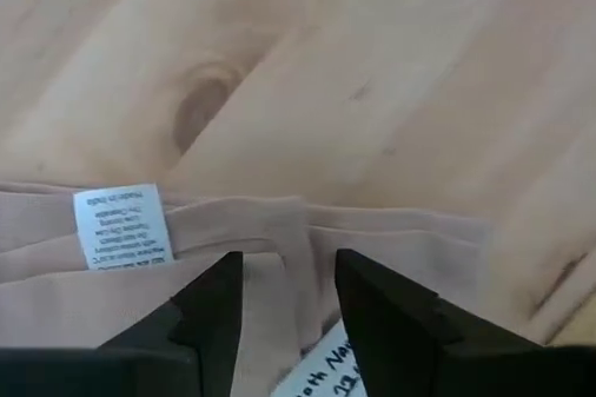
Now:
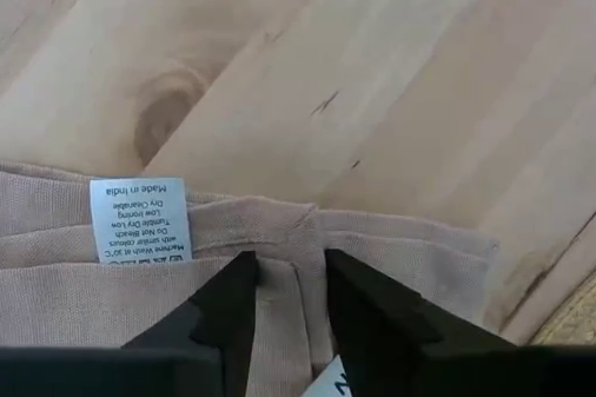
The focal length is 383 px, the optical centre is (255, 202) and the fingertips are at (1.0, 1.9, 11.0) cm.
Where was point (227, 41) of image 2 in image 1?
[266, 34]
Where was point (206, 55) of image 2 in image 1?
[244, 47]
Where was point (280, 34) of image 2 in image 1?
[317, 27]
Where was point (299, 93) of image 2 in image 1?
[333, 83]
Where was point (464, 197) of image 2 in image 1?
[494, 187]
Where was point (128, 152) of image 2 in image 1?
[166, 144]
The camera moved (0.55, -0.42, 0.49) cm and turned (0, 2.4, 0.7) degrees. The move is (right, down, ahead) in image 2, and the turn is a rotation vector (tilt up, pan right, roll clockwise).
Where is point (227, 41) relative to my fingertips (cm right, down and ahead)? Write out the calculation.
In image 1: (266, 34)
Lens distortion: small
With the camera's turn undone = (266, 34) rotated by (0, -2.4, -0.7) degrees = (248, 34)
Parallax in x = 248 - 227 = 21 px
Pixels from centre = 248 - 255 = -7 px
Depth = (focal length * move right - pixels from centre * move ahead) / parallax = (383 * 0.55 - (-7) * 0.49) / 21 = (210.65 - (-3.43)) / 21 = 214.08 / 21 = 10.2 cm
Right of the camera = (x - centre x) * depth / focal length = (227 - 255) * 10.2 / 383 = -0.7 cm
Down from the camera = (y - centre y) * depth / focal length = (41 - 202) * 10.2 / 383 = -4.3 cm
From the fingertips = (right, down, depth) - fingertips = (-0.7, -4.3, 10.2) - (1.0, 1.9, 11.0) = (-1.7, -6.2, -0.8) cm
Between the fingers? no
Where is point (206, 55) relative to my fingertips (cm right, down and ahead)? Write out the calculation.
In image 1: (244, 47)
Lens distortion: small
With the camera's turn undone = (244, 47) rotated by (0, -2.4, -0.7) degrees = (226, 47)
Parallax in x = 226 - 206 = 20 px
Pixels from centre = 226 - 255 = -29 px
Depth = (focal length * move right - pixels from centre * move ahead) / parallax = (383 * 0.55 - (-29) * 0.49) / 20 = (210.65 - (-14.21)) / 20 = 224.86 / 20 = 11.2 cm
Right of the camera = (x - centre x) * depth / focal length = (206 - 255) * 11.2 / 383 = -1.4 cm
Down from the camera = (y - centre y) * depth / focal length = (55 - 202) * 11.2 / 383 = -4.3 cm
From the fingertips = (right, down, depth) - fingertips = (-1.4, -4.3, 11.2) - (1.0, 1.9, 11.0) = (-2.4, -6.2, 0.2) cm
Between the fingers? no
